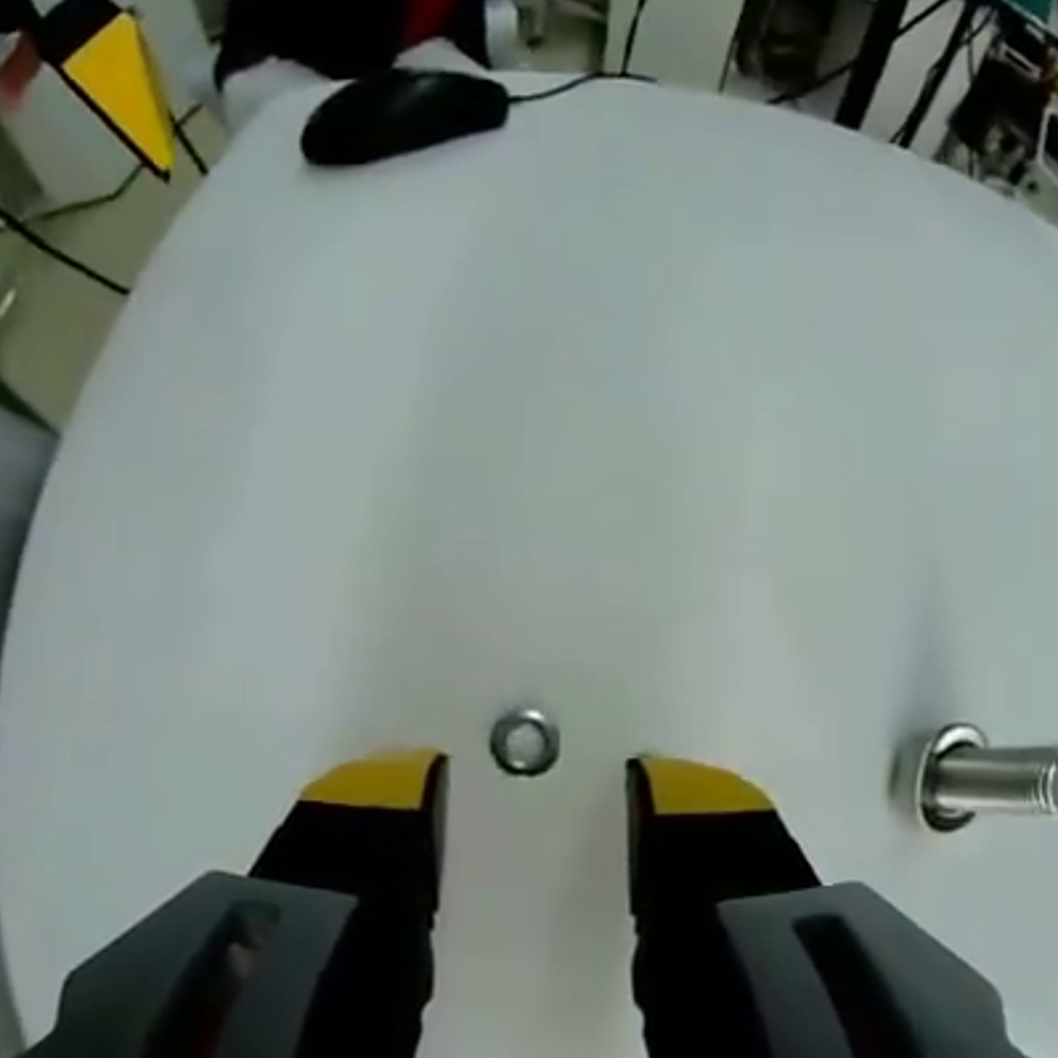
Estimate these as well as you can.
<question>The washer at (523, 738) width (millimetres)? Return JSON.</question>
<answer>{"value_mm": 19}</answer>
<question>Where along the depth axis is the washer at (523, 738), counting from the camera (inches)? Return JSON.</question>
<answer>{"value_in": 5.8}</answer>
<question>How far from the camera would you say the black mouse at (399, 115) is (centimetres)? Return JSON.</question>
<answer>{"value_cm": 21.6}</answer>
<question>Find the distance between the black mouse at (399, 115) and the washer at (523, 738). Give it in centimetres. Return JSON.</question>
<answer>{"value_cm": 26.9}</answer>
